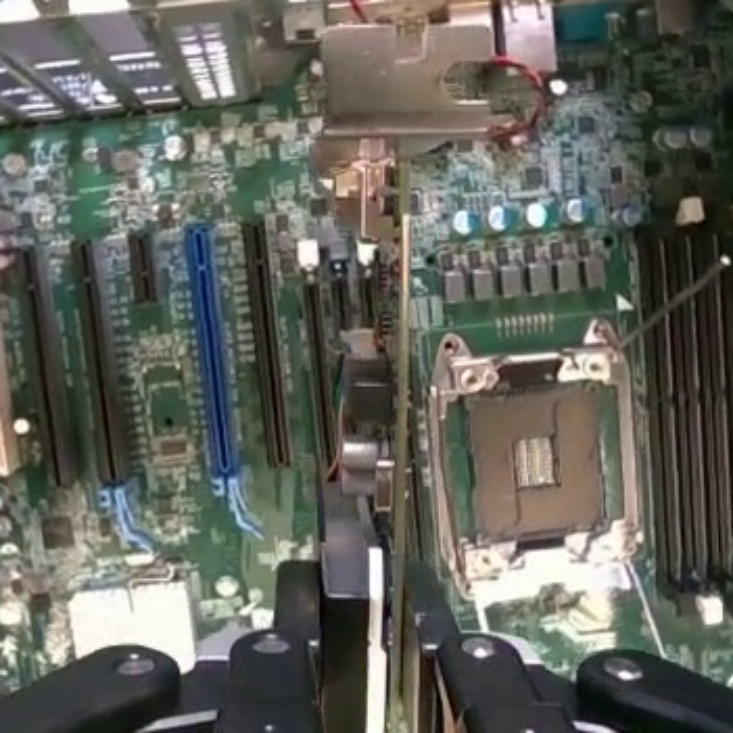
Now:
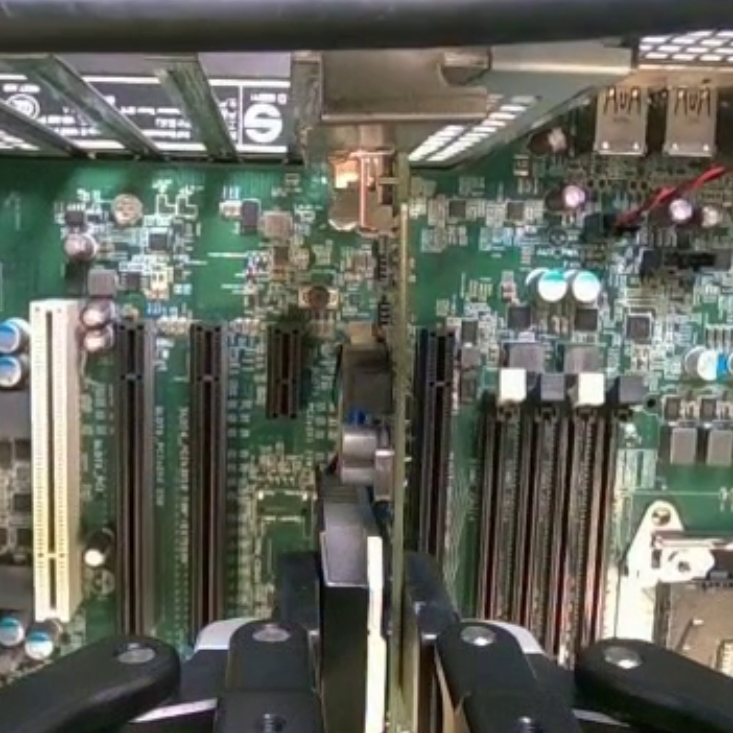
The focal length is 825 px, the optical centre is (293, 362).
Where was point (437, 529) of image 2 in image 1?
[278, 377]
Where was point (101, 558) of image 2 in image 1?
[27, 426]
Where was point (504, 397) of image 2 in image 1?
[304, 264]
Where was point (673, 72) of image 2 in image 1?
[378, 4]
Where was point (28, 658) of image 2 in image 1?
out of view
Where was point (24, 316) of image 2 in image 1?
out of view
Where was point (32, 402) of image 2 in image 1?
out of view
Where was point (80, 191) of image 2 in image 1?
out of view
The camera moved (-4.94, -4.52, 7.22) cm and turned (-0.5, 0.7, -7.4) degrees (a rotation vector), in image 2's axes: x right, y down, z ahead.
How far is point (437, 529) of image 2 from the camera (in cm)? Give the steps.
Same point in image 1: (278, 377)
Lens distortion: small
With the camera's turn undone = (278, 377) rotated by (0.5, -0.7, 7.4) degrees = (267, 367)
Disparity in x = 267 - 437 = -170 px
Pixels from centre = 267 - 293 = -26 px
Depth = (focal length * move right - pixels from centre * move ahead) / disparity = (825 * (-4.94) - (-26) * 7.22) / (-170) = (-4075.5 - (-187.72)) / (-170) = -3887.78 / (-170) = 22.9 cm
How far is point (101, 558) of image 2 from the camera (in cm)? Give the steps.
Same point in image 1: (27, 426)
Lens distortion: small
With the camera's turn undone = (27, 426) rotated by (0.5, -0.7, 7.4) degrees = (10, 383)
Disparity in y = 383 - 558 = -175 px
Pixels from centre = 383 - 362 = 21 px
Depth = (focal length * move down - pixels from centre * move ahead) / disparity = (825 * (-4.52) - 21 * 7.22) / (-175) = (-3729 - 151.62) / (-175) = -3880.62 / (-175) = 22.2 cm
